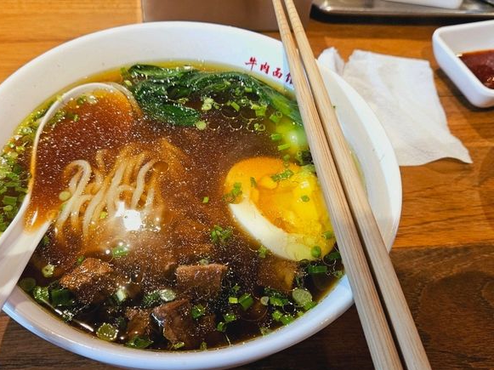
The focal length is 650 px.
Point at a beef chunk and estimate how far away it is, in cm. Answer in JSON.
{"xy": [91, 281], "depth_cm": 25.6}
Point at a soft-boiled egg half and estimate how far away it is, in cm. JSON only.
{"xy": [281, 207], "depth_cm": 28.8}
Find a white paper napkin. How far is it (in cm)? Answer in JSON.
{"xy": [401, 104], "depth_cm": 35.8}
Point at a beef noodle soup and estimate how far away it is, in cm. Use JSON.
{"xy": [173, 210], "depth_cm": 28.5}
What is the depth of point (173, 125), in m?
0.316
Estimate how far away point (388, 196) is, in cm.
25.7
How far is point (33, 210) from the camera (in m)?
0.271
